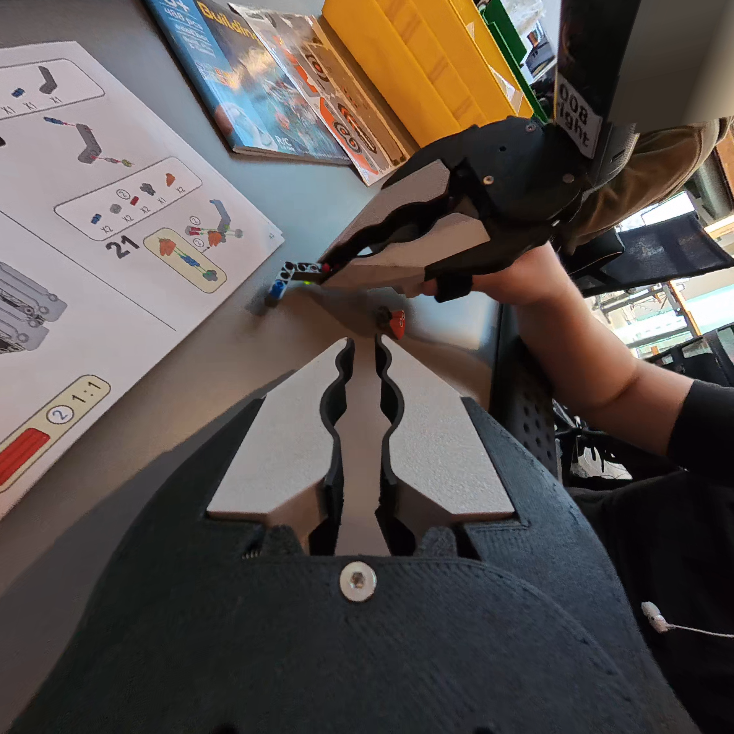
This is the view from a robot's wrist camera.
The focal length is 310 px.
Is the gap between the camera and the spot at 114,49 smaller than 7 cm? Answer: no
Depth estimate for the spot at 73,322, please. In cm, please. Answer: 11.1 cm, roughly.
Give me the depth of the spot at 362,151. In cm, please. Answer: 29.6 cm, roughly.
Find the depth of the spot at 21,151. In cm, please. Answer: Roughly 12.2 cm.
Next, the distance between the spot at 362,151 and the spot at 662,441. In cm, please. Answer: Roughly 43.0 cm in a straight line.
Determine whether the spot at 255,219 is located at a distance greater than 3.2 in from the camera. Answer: yes
